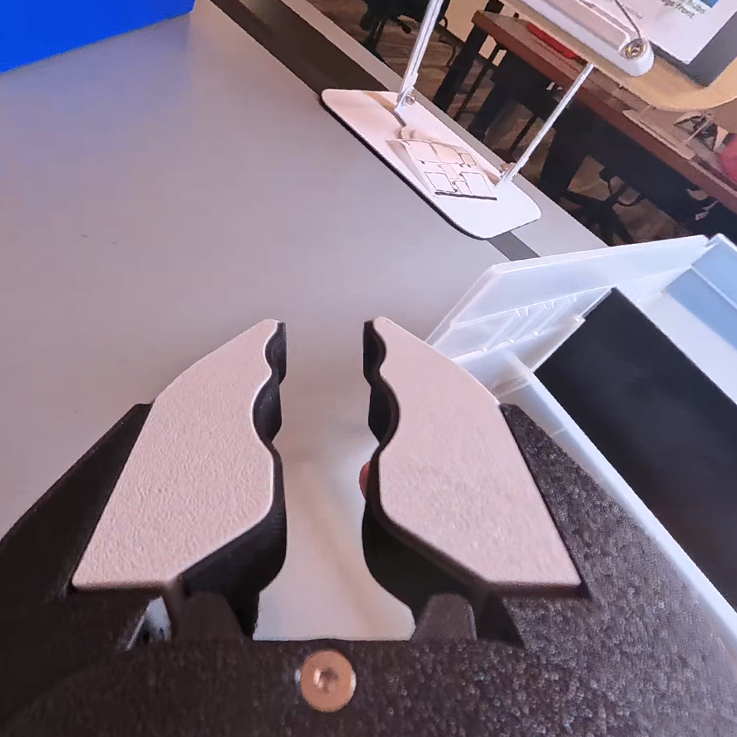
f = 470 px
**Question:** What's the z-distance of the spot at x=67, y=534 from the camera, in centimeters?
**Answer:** 6.6 cm

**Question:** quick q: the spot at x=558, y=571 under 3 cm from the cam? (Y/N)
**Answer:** N

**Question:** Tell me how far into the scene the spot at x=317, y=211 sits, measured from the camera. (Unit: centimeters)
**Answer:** 32.9 cm

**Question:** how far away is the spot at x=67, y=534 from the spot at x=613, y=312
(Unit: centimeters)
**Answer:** 27.8 cm

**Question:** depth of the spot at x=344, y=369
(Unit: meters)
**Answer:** 0.252 m

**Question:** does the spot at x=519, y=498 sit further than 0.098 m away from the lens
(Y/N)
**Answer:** N

